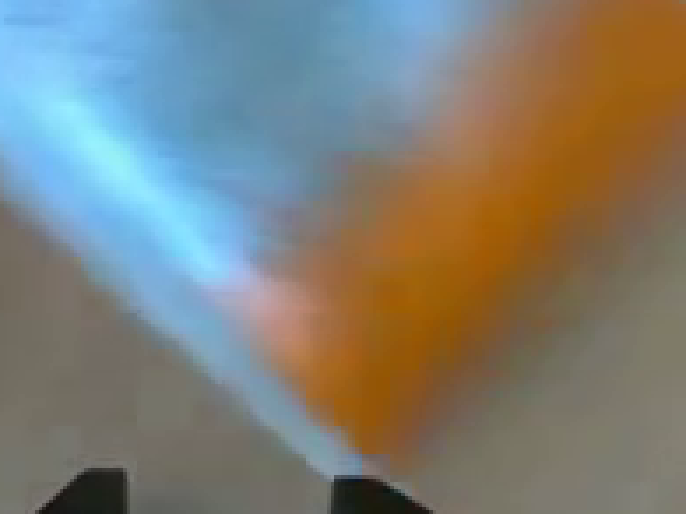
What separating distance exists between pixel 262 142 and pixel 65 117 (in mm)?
19

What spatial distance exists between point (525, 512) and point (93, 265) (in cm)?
5.3

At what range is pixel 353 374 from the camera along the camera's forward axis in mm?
117

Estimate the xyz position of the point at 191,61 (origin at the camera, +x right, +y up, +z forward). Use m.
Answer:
(-0.015, 0.018, 0.108)

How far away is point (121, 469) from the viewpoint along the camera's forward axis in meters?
0.102

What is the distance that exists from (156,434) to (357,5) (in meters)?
0.046

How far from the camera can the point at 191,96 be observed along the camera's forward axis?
0.109 metres

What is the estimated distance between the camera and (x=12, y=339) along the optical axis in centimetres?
10.5

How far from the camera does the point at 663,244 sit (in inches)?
5.03

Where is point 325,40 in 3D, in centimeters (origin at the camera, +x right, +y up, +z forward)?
(-0.2, 2.1, 11.3)

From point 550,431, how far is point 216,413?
0.037m

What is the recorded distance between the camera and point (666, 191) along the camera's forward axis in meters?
0.127

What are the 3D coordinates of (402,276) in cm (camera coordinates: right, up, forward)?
(0.6, -0.2, 12.0)

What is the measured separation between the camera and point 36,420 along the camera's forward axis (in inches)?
4.20

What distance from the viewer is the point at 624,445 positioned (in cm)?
12.8

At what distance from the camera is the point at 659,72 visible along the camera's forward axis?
0.415ft

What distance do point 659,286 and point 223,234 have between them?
0.048 m
